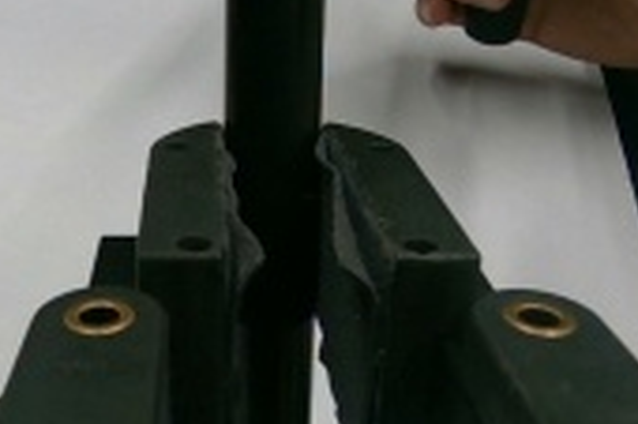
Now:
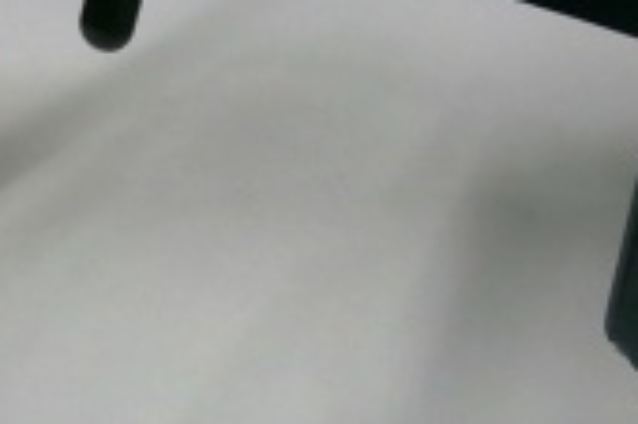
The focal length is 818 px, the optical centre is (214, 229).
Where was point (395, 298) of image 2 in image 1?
hidden
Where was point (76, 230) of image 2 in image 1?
out of view
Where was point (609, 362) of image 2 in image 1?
hidden
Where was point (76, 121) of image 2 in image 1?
out of view
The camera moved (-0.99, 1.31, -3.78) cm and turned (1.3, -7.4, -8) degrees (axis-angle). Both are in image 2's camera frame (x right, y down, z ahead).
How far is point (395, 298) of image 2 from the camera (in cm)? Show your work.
In image 1: hidden, so can't triangulate
Estimated depth ≈ 25.8 cm
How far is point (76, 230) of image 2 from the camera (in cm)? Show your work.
In image 1: out of view, so can't triangulate
Estimated depth ≈ 26.3 cm
